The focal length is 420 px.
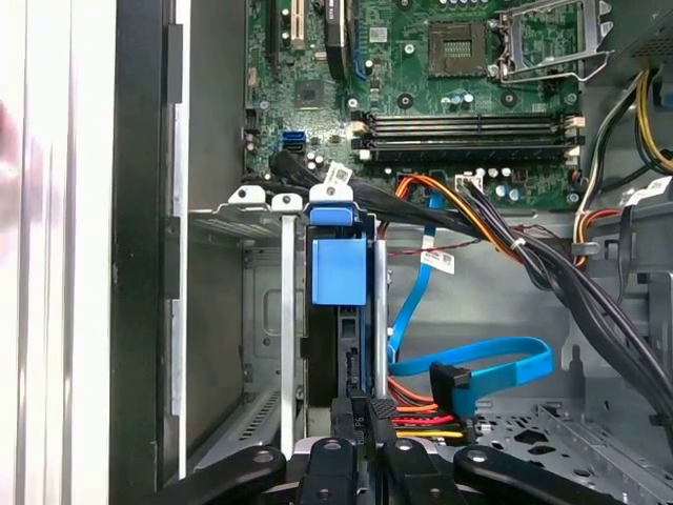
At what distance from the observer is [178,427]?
16.0 centimetres

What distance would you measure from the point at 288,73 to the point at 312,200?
0.19 m

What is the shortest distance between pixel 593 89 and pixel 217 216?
0.29 meters

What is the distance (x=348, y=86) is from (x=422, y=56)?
59 millimetres

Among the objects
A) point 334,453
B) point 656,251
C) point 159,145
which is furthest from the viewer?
point 656,251

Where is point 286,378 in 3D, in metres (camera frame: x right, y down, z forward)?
(-0.020, 0.049, 0.169)

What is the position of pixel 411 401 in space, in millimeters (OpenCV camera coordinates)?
(40, 74, 215)

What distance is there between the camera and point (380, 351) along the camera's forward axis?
0.575ft

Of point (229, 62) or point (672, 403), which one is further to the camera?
point (229, 62)

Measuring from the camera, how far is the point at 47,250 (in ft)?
1.13

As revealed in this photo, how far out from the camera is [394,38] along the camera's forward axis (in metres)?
0.31

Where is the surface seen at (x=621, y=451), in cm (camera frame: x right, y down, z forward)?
(16.8, 11.3, 24.1)

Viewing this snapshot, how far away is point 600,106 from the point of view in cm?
30.5

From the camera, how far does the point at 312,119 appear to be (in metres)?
0.31

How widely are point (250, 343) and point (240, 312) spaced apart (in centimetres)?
2.7

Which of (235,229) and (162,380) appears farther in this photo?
(235,229)

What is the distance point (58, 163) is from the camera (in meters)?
0.35

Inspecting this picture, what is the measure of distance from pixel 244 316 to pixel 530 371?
0.726 feet

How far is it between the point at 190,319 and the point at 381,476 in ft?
0.44

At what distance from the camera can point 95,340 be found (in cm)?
33.7

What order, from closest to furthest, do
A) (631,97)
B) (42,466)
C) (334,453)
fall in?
(334,453)
(631,97)
(42,466)

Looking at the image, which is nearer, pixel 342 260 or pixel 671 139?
pixel 342 260

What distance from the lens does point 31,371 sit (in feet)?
1.11
